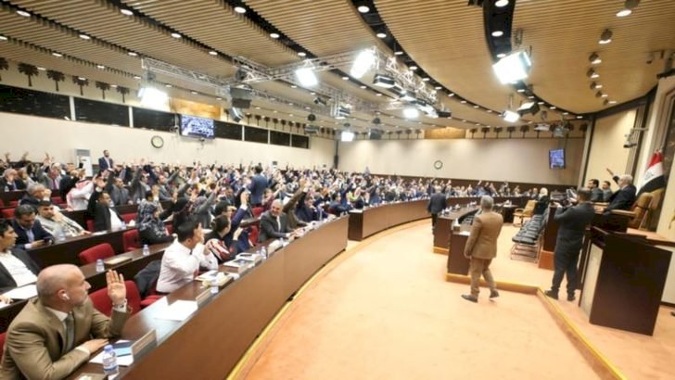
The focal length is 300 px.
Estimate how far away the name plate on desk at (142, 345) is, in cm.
152.7
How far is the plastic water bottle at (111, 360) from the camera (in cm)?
135.5
